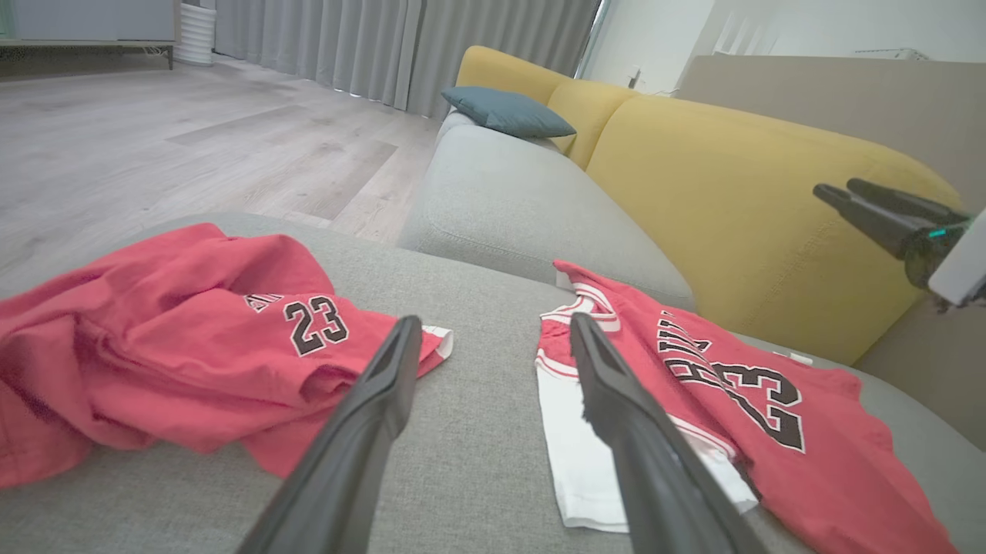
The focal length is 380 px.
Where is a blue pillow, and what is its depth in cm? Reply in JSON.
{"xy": [509, 111], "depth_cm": 159.1}
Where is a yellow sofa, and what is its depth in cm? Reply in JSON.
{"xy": [732, 192], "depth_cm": 75.2}
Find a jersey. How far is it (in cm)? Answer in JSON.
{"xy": [831, 478], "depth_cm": 27.9}
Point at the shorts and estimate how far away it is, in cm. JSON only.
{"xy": [154, 339], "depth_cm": 16.4}
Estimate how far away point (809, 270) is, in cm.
60.1
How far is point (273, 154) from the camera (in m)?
1.552
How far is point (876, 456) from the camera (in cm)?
31.9
